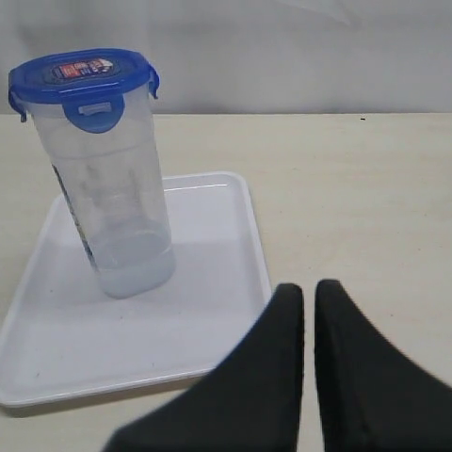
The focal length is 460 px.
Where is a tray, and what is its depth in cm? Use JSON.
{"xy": [71, 341], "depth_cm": 34.9}
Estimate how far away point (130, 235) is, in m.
0.369
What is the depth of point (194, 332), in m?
0.356
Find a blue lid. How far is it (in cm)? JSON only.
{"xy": [79, 79], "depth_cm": 29.6}
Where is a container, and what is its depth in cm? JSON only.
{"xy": [86, 98], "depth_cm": 28.6}
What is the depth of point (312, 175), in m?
0.558
